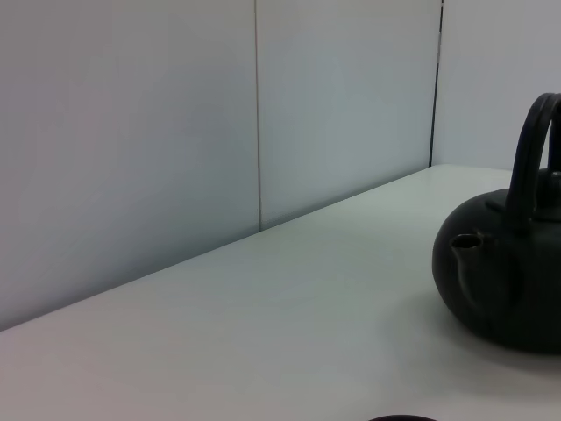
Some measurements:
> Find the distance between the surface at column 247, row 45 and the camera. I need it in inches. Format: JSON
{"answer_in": 21.2}
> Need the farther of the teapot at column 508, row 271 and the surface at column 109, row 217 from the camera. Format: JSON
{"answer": "surface at column 109, row 217"}
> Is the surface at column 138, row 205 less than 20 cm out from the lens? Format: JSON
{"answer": false}
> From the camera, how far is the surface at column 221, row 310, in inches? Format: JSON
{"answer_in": 16.2}
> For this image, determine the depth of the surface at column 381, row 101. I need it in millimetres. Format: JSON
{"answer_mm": 741}
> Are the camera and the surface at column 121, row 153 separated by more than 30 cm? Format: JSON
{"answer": true}
